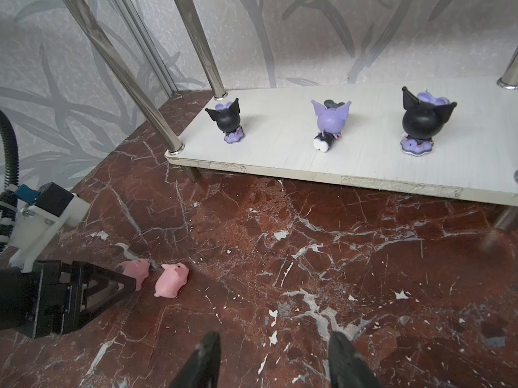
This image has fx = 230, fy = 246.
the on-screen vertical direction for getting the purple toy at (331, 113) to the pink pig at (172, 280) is down
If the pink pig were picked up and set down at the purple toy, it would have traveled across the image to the right.
